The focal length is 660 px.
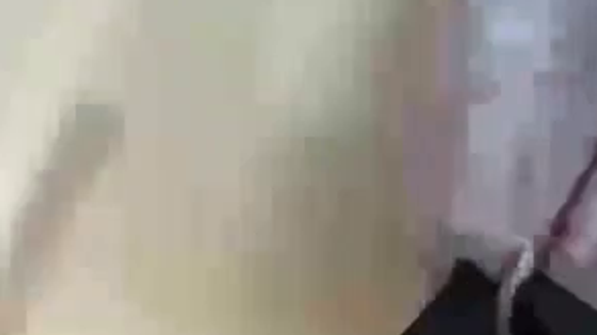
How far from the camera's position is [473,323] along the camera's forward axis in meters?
0.078

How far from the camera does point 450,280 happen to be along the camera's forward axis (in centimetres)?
9.3

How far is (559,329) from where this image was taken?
73mm

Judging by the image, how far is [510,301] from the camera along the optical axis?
86 mm
